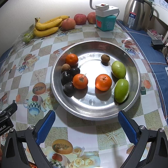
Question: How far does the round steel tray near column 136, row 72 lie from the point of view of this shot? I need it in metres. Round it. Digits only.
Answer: 0.17

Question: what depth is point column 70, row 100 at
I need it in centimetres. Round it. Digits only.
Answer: 19

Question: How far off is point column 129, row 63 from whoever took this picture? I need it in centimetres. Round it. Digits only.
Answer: 20

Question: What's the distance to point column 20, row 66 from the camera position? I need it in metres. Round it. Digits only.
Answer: 0.27

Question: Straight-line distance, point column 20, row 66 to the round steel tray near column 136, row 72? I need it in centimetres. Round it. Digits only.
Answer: 44

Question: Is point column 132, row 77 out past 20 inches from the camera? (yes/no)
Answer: no

